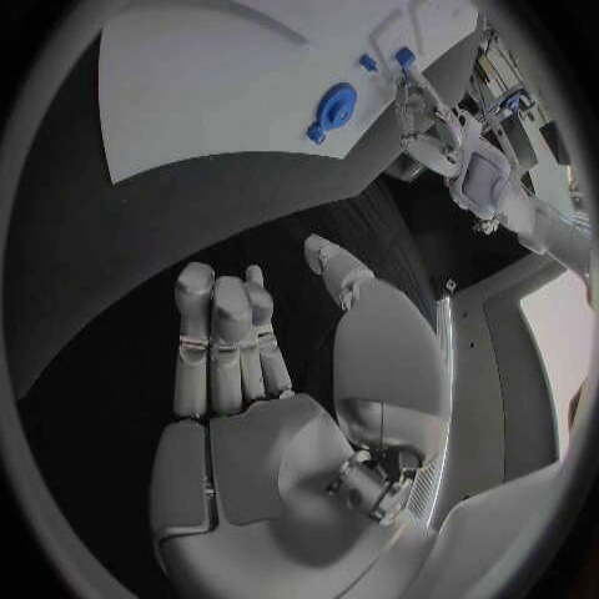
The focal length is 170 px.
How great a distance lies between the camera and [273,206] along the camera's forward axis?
33.8cm

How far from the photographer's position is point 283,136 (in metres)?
0.17

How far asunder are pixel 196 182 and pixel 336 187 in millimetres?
435

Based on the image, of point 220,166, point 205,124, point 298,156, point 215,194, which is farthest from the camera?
point 298,156

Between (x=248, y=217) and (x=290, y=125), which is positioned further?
(x=248, y=217)

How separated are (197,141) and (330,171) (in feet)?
1.05

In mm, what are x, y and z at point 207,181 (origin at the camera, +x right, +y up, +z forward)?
(-102, 110, 163)

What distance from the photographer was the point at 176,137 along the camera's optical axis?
92 mm

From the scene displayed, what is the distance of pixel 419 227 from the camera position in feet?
7.15

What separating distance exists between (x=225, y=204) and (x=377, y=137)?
0.38 m

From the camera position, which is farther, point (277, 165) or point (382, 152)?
point (382, 152)

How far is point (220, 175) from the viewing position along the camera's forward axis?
16.9 cm

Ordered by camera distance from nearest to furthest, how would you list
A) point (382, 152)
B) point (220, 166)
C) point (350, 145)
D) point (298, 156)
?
point (220, 166) < point (298, 156) < point (350, 145) < point (382, 152)

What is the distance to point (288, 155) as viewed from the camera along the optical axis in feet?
0.71

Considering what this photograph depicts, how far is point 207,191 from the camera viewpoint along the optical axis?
176mm

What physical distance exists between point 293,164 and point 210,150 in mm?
155

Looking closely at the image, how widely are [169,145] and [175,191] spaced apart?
54 millimetres

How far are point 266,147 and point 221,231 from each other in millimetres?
153

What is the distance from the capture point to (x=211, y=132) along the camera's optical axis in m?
0.11

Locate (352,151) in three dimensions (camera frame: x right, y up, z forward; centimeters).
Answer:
(13.2, 27.0, 31.6)

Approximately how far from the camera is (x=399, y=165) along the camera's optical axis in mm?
1025

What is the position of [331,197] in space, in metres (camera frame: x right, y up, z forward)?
(0.122, 0.271, 0.518)

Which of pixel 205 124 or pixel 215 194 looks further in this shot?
pixel 215 194
